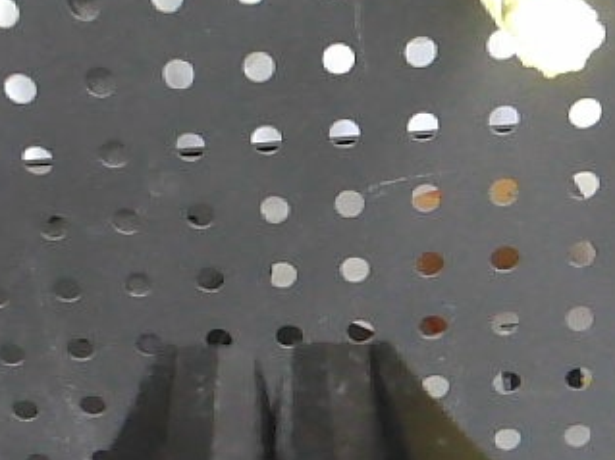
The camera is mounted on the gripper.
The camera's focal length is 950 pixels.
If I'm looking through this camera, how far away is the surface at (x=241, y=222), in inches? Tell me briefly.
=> 7.9 in from the camera.
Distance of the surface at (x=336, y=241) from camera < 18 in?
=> Yes.
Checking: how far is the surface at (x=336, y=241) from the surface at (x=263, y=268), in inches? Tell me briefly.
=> Approximately 0.7 in.
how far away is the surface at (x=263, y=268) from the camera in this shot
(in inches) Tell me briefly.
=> It's roughly 8.1 in from the lens.
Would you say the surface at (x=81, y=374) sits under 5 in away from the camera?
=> No.
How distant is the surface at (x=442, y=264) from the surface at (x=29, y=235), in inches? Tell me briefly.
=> Somewhere around 3.5 in.
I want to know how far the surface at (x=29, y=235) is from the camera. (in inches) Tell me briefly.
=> Close to 8.0 in.
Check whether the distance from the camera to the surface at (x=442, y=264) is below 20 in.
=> Yes.
